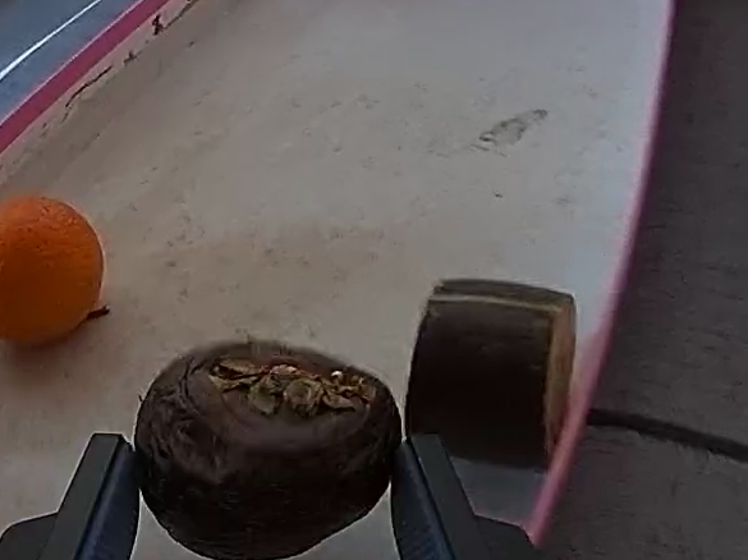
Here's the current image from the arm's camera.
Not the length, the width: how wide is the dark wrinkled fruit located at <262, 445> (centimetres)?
roughly 3.9 centimetres
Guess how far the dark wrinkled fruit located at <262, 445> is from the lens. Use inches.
roughly 4.3 inches
